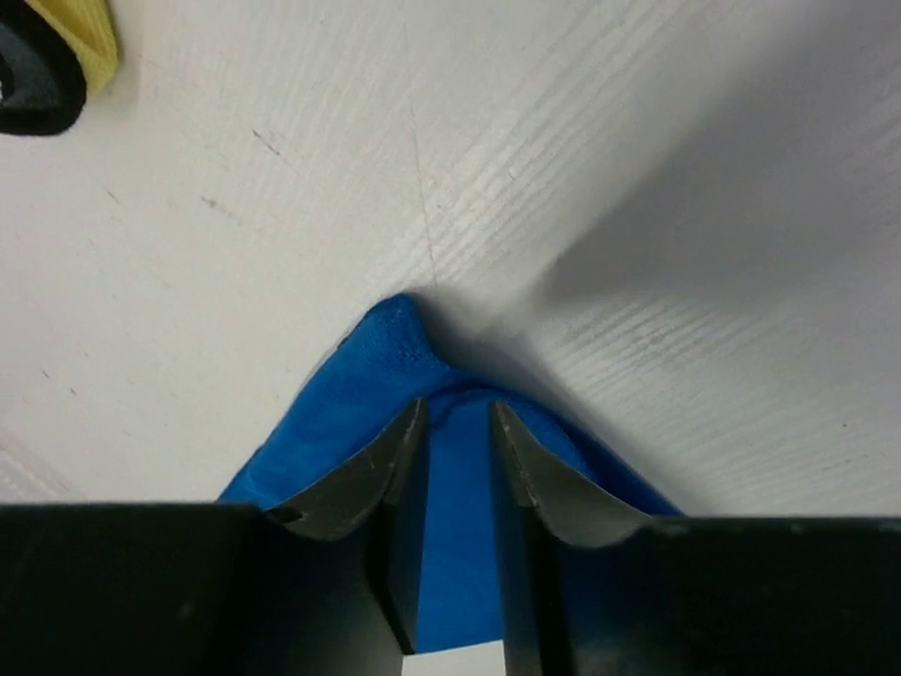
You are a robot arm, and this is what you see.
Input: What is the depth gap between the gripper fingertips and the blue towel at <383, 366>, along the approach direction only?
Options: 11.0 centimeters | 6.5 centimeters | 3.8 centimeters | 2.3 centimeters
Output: 3.8 centimeters
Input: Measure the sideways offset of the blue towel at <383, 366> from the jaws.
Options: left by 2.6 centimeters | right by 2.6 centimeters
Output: left by 2.6 centimeters
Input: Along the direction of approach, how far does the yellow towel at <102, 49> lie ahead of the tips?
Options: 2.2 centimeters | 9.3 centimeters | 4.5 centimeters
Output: 9.3 centimeters
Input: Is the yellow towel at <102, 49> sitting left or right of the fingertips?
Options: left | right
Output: left
